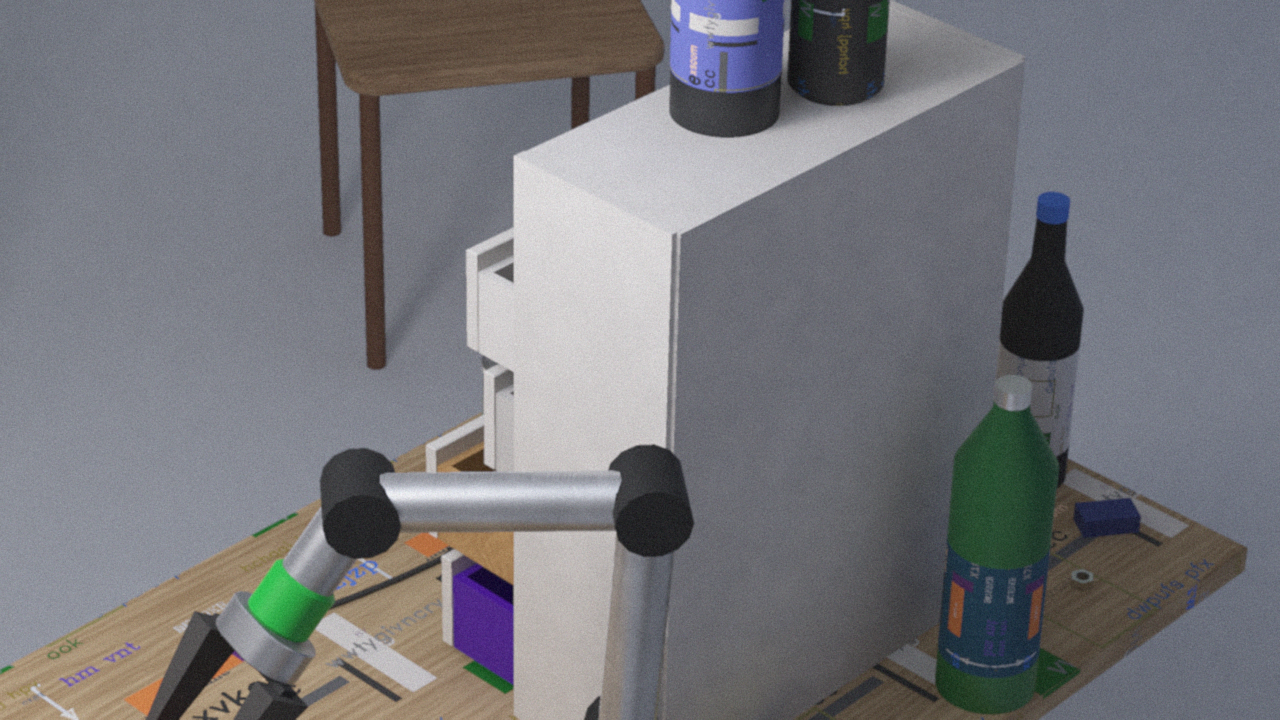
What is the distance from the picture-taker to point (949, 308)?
2738mm

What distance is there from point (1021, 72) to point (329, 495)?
699mm

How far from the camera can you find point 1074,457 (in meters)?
4.419

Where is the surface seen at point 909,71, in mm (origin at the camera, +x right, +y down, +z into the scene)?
(219, -234, 2652)

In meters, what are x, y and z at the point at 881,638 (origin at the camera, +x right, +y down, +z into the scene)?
(0.212, 0.245, 2.870)

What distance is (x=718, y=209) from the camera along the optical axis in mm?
2454

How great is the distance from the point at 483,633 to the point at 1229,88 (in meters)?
2.832

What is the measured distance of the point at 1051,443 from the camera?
3081 mm

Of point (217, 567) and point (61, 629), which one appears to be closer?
point (217, 567)

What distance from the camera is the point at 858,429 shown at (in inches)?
106.59

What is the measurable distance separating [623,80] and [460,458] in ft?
8.514

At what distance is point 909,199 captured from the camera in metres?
2.628

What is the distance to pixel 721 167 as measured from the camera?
98.78 inches

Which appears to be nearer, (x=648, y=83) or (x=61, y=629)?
(x=61, y=629)

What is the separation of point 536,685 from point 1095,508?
1.985ft

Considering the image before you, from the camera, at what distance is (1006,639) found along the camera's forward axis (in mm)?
2781

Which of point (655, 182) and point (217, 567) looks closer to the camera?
point (655, 182)
